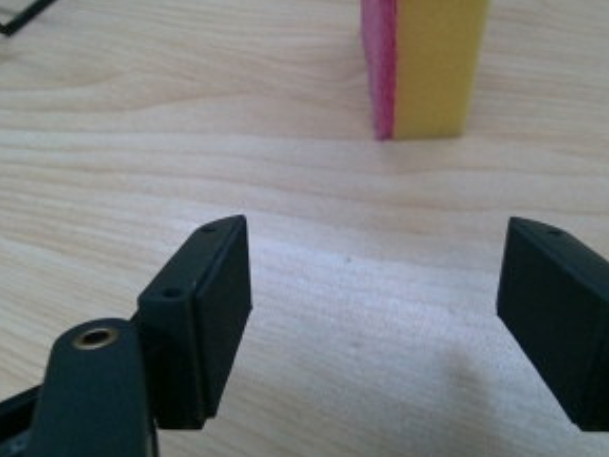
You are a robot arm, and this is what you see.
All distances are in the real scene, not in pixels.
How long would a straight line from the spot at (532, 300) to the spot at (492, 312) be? 4.7 centimeters
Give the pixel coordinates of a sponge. (430, 53)
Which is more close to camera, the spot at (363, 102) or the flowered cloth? No flowered cloth in view, so I can't say.
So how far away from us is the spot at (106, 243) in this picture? 15.4 centimeters
